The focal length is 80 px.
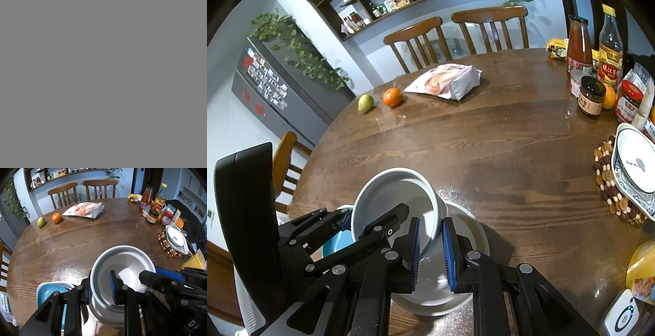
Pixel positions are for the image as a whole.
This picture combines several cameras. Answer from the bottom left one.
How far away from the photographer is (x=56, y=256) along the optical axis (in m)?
0.256

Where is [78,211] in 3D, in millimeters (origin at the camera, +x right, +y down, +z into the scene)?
(-126, -209, 347)

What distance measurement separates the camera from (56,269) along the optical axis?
0.755 feet

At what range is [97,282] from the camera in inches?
3.53

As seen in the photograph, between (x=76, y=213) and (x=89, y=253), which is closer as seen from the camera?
(x=89, y=253)

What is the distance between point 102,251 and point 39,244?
12.20 inches

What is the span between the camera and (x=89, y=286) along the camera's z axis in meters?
0.082

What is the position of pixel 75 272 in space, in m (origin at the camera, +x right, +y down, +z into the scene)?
(-0.087, 0.062, 0.227)

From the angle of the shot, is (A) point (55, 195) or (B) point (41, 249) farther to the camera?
(A) point (55, 195)

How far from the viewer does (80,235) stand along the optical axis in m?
0.310

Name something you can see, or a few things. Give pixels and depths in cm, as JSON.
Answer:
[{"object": "white bowl", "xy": [123, 266], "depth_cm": 13.0}]

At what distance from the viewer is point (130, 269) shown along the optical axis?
0.422ft

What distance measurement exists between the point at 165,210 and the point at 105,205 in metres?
0.383

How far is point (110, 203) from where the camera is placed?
47.2 cm

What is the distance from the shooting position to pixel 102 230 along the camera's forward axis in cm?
32.3

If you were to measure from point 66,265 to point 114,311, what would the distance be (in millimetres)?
217

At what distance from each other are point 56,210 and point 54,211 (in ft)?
0.074

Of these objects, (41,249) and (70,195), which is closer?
(41,249)
